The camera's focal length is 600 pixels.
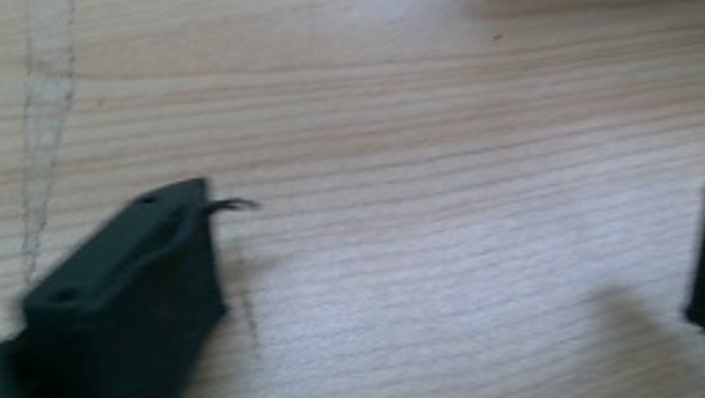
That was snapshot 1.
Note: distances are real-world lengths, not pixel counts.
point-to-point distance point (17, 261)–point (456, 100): 8.7 cm
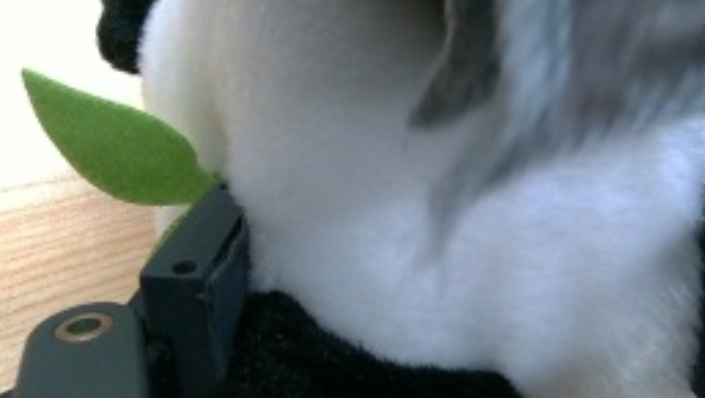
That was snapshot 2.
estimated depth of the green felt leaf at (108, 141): 11.8 cm
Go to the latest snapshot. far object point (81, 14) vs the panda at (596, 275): Point (81, 14)
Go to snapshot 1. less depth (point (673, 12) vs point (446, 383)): Point (446, 383)
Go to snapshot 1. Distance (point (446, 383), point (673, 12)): 10.1 cm
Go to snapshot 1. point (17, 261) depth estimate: 10.7 cm
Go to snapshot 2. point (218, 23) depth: 10.7 cm
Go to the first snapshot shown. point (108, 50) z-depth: 12.8 cm
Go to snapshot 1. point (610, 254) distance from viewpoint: 10.6 cm
